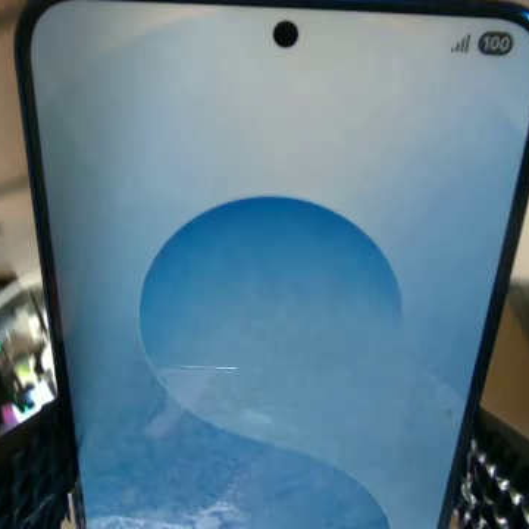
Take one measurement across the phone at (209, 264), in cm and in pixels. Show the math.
True size ~ 7.4 cm
Opposite edges: (43, 264), (510, 264)
Apparent size = 510 - 43 = 467 px
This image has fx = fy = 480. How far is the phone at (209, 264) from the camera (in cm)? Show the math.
Distance from the camera = focal length * true size / apparent size = 480 * 7.4 / 467 = 7.6 cm
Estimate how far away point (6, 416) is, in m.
0.50
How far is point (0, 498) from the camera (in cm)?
7.0
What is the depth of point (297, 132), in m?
0.07
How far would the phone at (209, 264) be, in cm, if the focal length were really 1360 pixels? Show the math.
Distance from the camera = focal length * true size / apparent size = 1360 * 7.4 / 467 = 21.6 cm
